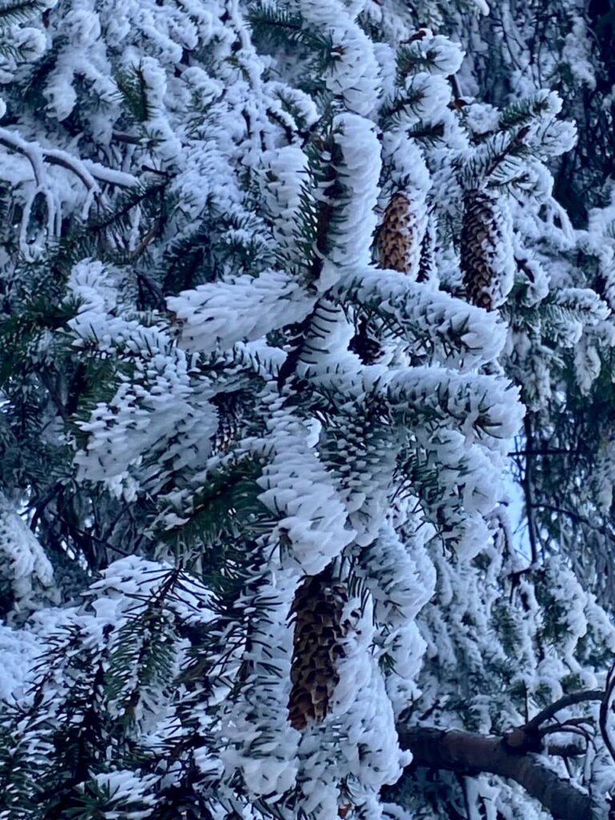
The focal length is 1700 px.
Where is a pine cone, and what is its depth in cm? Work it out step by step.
Location: (315, 647)
Edge pixels: (303, 727), (325, 570)
Size in pixels = √((325 − 303)² + (727 − 570)²) = 159 px
Actual size ≈ 11.5 cm
Distance from the camera = focal length × actual size / size in pixels = 1700 × 11.5 / 159 = 123.0 cm
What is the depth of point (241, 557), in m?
1.269
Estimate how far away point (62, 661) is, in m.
1.521
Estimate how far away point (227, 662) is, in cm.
128.8
